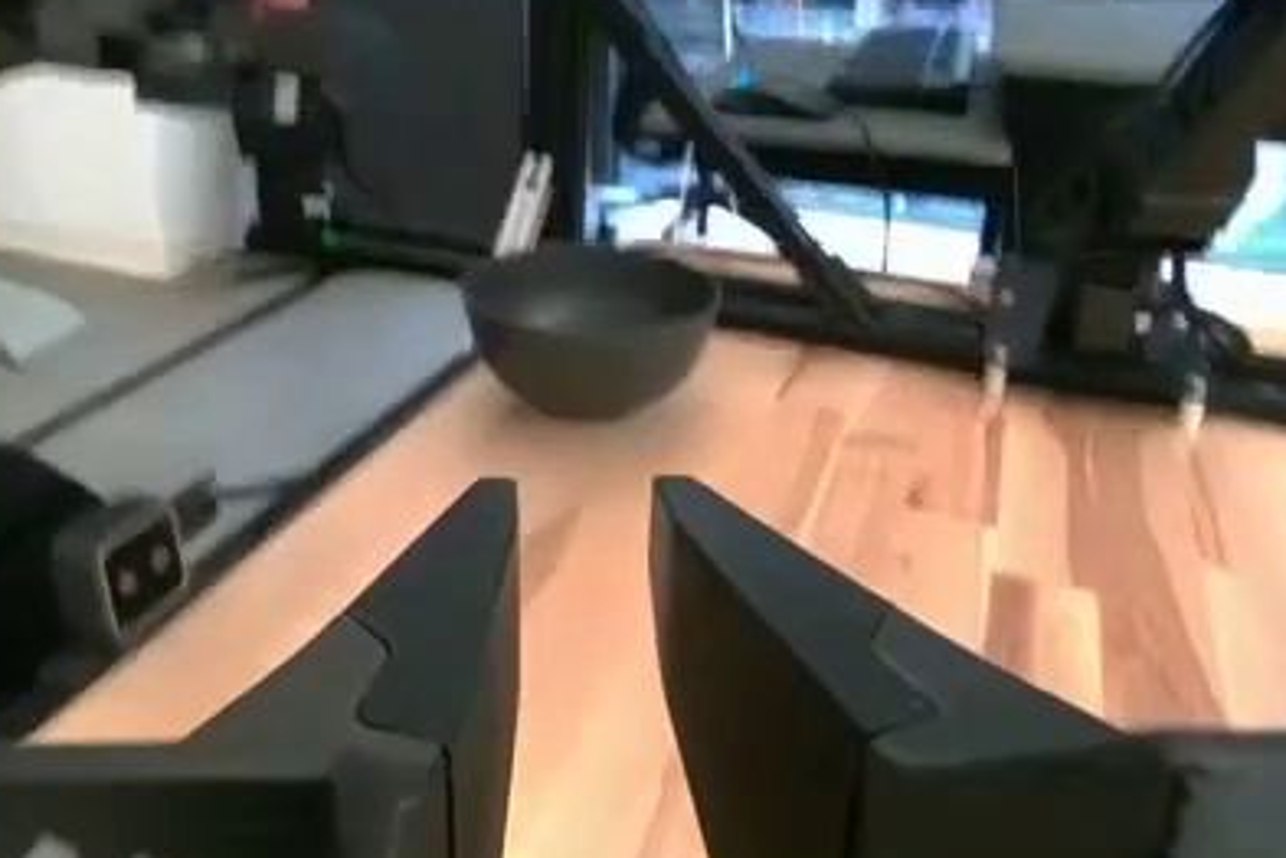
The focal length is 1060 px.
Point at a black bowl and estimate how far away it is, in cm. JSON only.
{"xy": [613, 299], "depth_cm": 65.5}
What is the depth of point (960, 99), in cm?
108.7
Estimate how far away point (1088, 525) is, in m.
0.521
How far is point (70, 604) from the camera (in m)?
0.415
